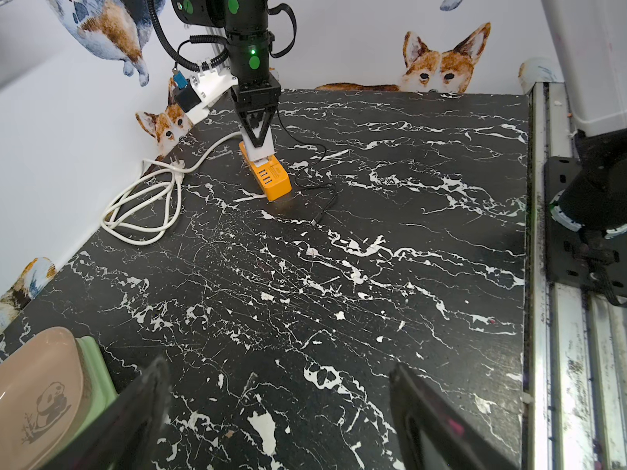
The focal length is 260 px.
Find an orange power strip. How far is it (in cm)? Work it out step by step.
Pixel: (272, 178)
Opposite edges: (253, 174), (277, 159)
Apparent size = sqrt((277 - 253)^2 + (174 - 159)^2) = 28 px
Real size ≈ 5.1 cm
Distance = focal length * real size / apparent size = 260 * 5.1 / 28 = 47.4 cm
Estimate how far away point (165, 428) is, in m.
0.310
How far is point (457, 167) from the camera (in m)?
0.426
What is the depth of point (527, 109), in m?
0.463
